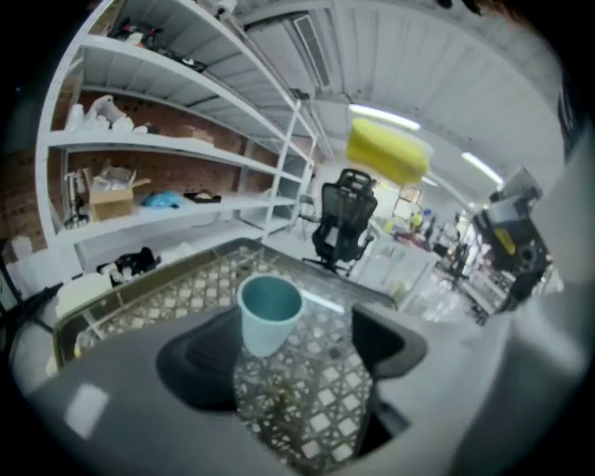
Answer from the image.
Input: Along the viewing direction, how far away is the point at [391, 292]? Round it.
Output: 146 cm.
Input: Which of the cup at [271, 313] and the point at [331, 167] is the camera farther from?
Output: The point at [331, 167].
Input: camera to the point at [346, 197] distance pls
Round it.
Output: 107 cm.
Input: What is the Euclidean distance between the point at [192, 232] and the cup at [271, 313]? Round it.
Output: 156 cm.
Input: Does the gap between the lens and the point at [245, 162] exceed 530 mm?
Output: Yes.
